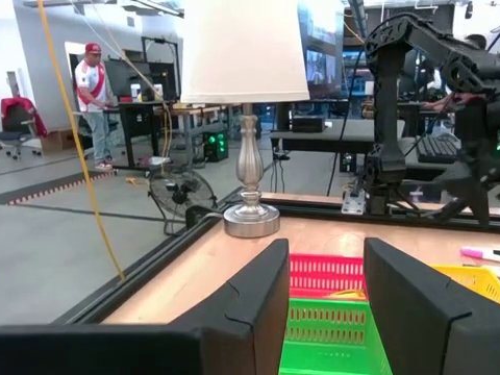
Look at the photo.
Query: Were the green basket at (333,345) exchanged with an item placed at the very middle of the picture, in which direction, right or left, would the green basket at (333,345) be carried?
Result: Left.
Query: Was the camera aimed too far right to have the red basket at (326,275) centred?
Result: No.
